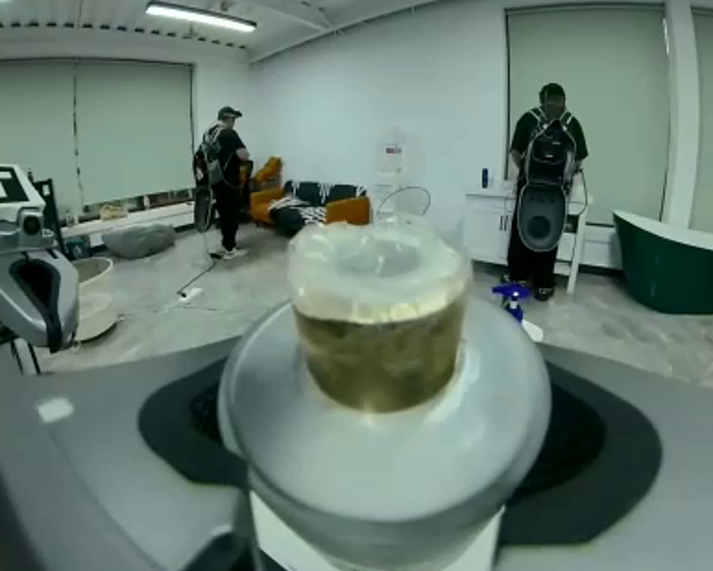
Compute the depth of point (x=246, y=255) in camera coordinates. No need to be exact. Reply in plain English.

Maybe 3.2 m.

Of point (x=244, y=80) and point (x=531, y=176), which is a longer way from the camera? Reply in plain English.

The farther one is point (x=244, y=80).

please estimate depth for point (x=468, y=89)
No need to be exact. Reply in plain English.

Close to 2.2 m.

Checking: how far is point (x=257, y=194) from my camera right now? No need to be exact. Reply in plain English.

I'd say 4.0 m.

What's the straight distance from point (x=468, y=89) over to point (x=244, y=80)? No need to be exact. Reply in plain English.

They're about 3.9 m apart.

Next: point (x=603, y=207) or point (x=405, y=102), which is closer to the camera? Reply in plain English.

Point (x=603, y=207) is closest.

